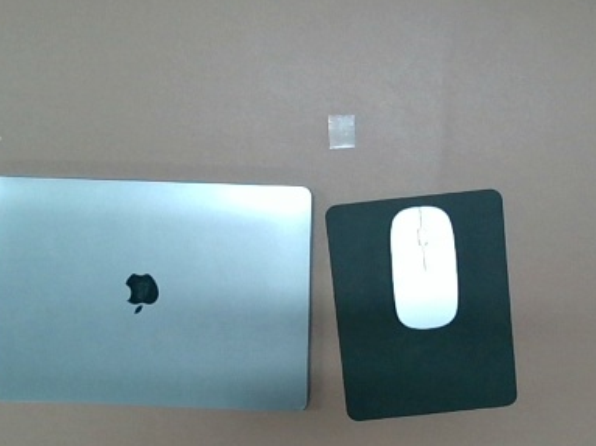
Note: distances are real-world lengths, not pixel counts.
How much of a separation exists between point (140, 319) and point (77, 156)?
0.530 ft

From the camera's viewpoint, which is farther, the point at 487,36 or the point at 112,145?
the point at 112,145

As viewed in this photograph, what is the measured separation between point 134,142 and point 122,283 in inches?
5.15

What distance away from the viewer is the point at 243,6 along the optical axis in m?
0.557

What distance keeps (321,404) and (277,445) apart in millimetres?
59

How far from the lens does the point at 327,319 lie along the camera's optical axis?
1.849 feet

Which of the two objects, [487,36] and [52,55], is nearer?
[487,36]

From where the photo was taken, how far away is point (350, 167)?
0.554m

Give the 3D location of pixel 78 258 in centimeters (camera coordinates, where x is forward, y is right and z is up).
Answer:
(57.7, -20.1, -3.4)

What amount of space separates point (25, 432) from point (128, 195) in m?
0.257

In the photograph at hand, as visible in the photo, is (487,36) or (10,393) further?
(10,393)

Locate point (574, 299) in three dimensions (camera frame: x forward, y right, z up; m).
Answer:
(0.538, 0.259, -0.071)

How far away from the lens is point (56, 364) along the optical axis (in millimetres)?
588

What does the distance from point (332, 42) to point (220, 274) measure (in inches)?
9.18

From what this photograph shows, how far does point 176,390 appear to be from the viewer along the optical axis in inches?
22.67

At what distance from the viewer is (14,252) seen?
584 mm

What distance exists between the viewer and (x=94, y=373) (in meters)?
0.584

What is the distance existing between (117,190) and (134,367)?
0.166m

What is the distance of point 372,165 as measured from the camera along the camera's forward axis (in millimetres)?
552

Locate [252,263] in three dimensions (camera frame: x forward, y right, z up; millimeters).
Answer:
(558, -40, -38)

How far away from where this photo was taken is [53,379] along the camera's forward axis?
23.23 inches
